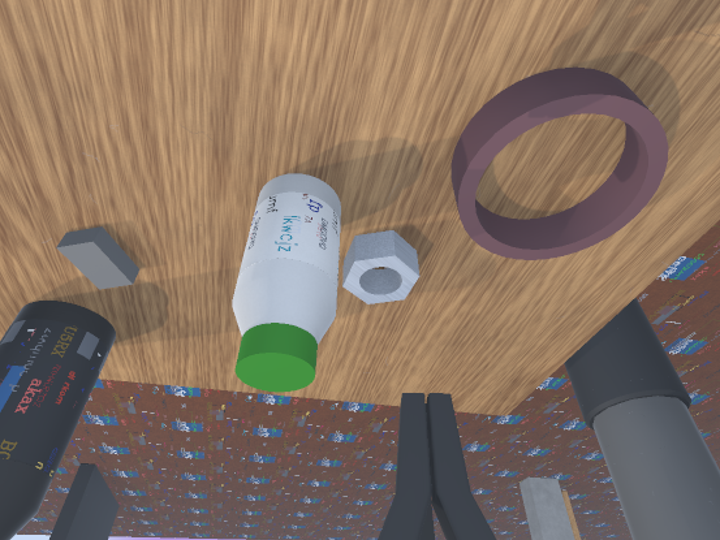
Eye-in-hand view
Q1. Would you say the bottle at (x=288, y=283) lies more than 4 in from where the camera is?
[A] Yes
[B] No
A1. A

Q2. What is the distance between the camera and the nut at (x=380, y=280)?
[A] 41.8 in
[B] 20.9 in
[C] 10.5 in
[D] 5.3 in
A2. C

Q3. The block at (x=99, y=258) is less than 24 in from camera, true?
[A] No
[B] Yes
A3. B

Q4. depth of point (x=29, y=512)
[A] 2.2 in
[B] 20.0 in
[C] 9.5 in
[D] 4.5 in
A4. C

